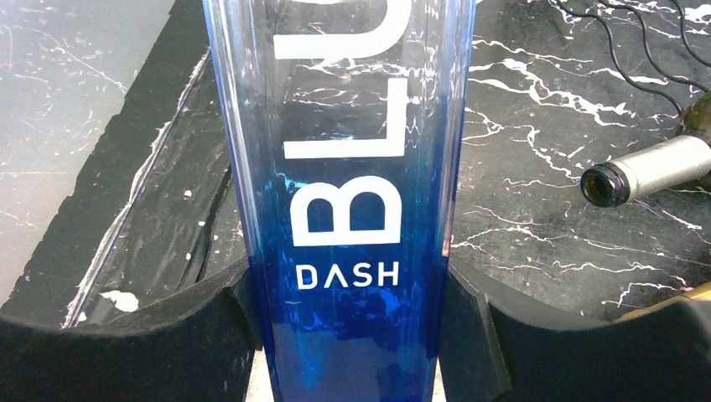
<question>Relative to my gripper, is the dark green wine bottle at (672, 162) on the left or the right?
A. left
B. right</question>
<answer>B.</answer>
<question>From the fingertips, how far forward (along the gripper axis) is the dark green wine bottle at (672, 162)?
A. 4 cm
B. 8 cm</question>
<answer>B.</answer>
